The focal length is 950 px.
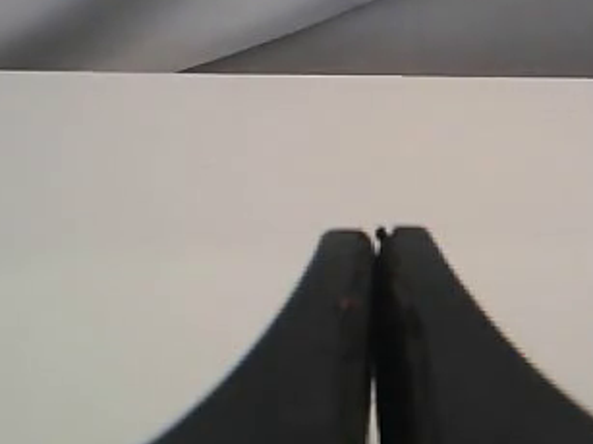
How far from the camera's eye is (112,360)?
44.1 cm

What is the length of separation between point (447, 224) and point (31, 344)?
0.739 ft

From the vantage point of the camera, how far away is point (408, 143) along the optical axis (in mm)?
617

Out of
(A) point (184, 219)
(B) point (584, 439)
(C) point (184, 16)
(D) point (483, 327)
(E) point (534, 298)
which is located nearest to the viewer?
(B) point (584, 439)

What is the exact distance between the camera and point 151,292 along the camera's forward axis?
18.95 inches

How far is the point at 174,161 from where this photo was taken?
0.593 m

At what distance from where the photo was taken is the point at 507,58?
1019mm

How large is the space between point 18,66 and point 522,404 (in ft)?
3.068

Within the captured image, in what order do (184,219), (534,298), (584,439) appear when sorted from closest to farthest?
(584,439) < (534,298) < (184,219)

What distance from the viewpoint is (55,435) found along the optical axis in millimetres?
404

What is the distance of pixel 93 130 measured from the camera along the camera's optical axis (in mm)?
626

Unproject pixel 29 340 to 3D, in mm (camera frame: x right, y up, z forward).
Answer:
(-119, -52, 452)

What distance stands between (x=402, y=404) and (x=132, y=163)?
51.4 centimetres

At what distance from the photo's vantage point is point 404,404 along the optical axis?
3.49 inches

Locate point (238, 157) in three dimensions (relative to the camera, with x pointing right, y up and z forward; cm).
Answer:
(-3.6, 4.0, 59.9)

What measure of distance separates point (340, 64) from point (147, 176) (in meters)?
0.462

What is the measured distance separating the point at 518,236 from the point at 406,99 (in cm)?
18.2

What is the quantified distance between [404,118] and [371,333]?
0.561 metres

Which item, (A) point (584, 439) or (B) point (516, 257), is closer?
(A) point (584, 439)

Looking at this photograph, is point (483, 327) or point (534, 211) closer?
point (483, 327)

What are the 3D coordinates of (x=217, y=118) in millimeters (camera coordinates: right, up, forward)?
(-54, 69, 643)

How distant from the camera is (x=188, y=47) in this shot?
959 mm

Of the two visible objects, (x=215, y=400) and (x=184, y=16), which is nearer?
(x=215, y=400)
